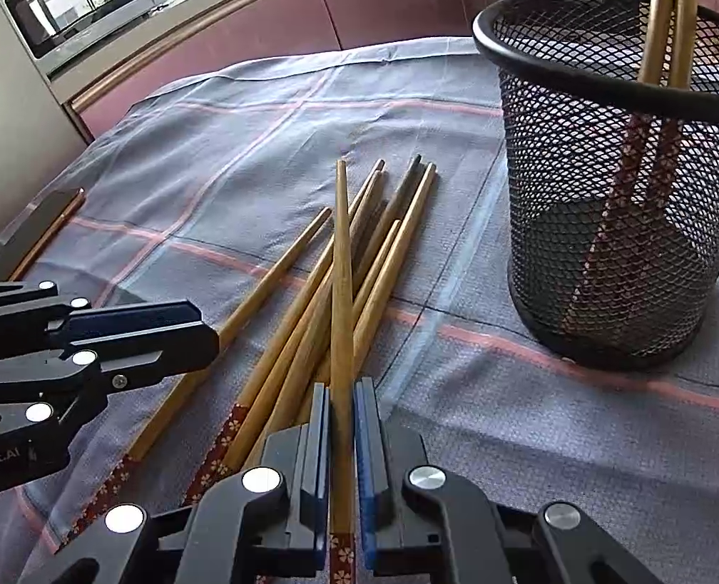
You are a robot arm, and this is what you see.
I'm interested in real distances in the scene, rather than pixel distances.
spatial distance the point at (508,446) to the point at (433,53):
28.5cm
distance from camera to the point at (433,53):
29.4cm
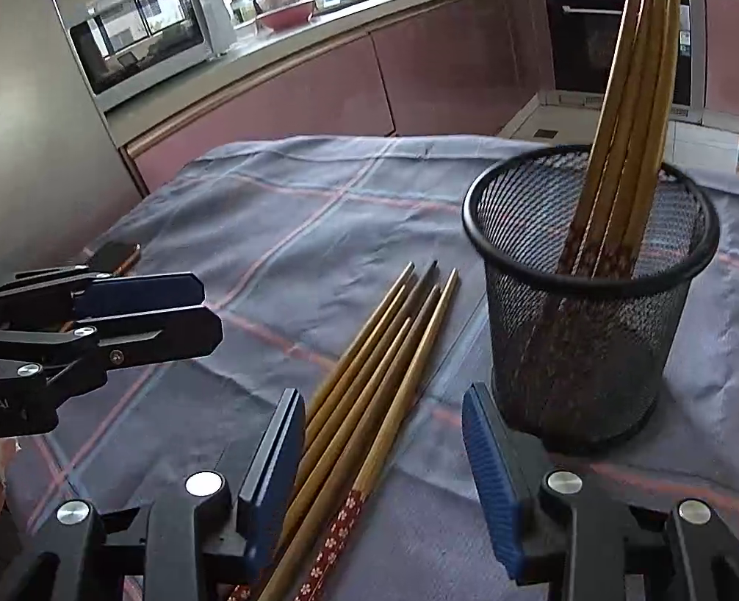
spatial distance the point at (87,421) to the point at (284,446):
23.4cm
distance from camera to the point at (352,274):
29.5cm
